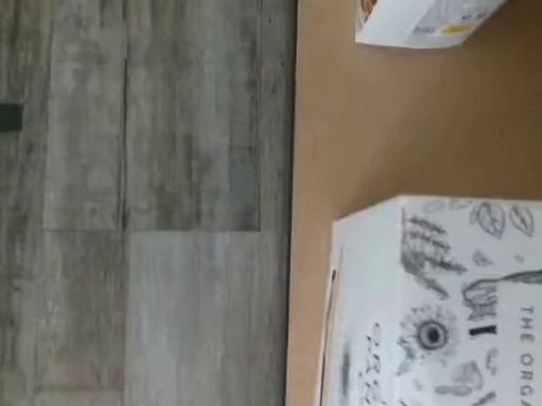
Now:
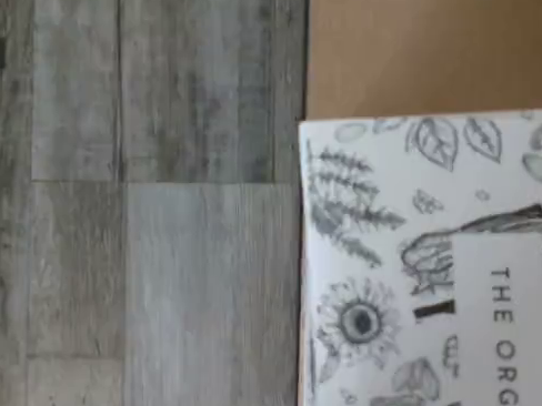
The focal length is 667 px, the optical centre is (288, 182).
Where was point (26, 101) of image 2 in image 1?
[39, 160]
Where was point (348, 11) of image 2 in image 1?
[327, 88]
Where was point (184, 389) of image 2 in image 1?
out of view
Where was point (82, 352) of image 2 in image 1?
[85, 385]
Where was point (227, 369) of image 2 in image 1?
[217, 399]
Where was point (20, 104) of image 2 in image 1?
[34, 162]
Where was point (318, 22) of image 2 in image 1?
[303, 97]
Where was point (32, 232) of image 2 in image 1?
[42, 276]
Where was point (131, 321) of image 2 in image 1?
[131, 356]
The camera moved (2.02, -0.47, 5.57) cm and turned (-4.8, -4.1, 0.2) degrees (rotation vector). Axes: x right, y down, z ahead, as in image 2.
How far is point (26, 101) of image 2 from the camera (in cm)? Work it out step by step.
In image 1: (39, 160)
Lens distortion: small
With the camera's turn undone = (39, 160) rotated by (4.8, 4.1, -0.2) degrees = (91, 106)
Disparity in x = 91 - 26 = 65 px
Pixels from centre = 91 - 288 = -197 px
Depth = (focal length * move right - pixels from centre * move ahead) / disparity = (667 * 2.02 - (-197) * 5.57) / 65 = (1347.34 - (-1097.29)) / 65 = 2444.63 / 65 = 37.6 cm
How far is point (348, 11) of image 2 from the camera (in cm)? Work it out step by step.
In image 1: (327, 88)
Lens distortion: small
With the camera's turn undone = (327, 88) rotated by (4.8, 4.1, -0.2) degrees = (376, 29)
Disparity in x = 376 - 348 = 28 px
Pixels from centre = 376 - 288 = 88 px
Depth = (focal length * move right - pixels from centre * move ahead) / disparity = (667 * 2.02 - 88 * 5.57) / 28 = (1347.34 - 490.16) / 28 = 857.18 / 28 = 30.6 cm
